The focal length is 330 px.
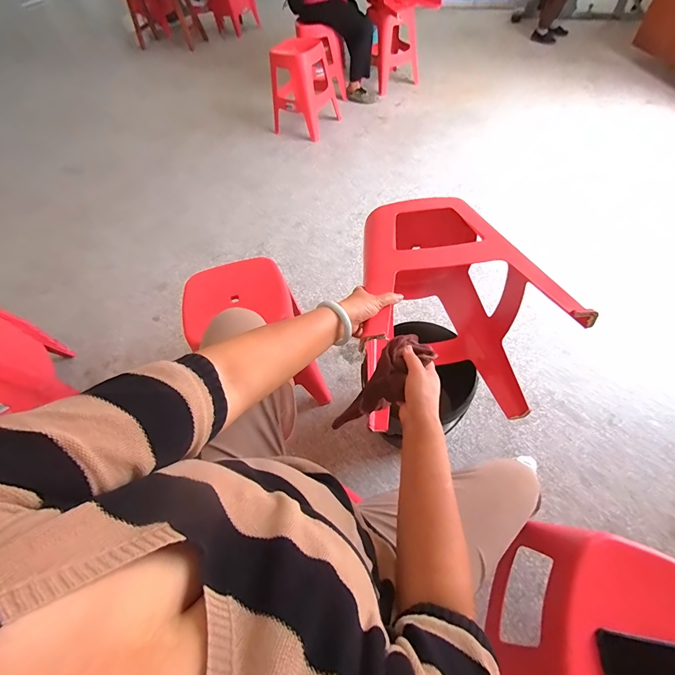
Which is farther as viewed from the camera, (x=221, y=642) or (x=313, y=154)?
(x=313, y=154)

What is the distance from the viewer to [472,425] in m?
1.15

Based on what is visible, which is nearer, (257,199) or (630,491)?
(630,491)

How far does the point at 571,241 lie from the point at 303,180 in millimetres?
1513

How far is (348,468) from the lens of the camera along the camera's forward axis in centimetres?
110.9

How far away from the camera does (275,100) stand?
214.0 centimetres

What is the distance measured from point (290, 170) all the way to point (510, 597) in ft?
7.45

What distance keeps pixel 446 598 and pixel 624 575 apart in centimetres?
40.7

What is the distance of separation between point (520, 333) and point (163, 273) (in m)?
1.62

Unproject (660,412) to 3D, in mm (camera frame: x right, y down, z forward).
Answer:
(1099, 254, 1115)

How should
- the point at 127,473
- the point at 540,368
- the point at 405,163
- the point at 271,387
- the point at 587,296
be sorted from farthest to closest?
1. the point at 405,163
2. the point at 587,296
3. the point at 540,368
4. the point at 271,387
5. the point at 127,473

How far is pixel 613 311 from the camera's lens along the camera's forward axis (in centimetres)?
134.2

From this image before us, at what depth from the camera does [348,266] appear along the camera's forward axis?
1606 mm

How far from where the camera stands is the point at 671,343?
4.182 ft

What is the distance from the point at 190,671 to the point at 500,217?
1954 mm

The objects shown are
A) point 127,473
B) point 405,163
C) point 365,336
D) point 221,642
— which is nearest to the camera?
point 221,642

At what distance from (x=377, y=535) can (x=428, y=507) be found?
0.341 ft

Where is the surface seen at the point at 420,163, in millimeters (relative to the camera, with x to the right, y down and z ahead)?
(491, -1019, 1937)

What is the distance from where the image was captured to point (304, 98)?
6.946 feet

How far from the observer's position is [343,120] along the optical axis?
2362 mm

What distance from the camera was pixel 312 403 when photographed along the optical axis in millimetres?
1234

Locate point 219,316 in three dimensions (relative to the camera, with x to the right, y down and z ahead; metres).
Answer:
(-0.210, -0.039, 0.605)

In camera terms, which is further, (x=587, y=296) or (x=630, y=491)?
(x=587, y=296)
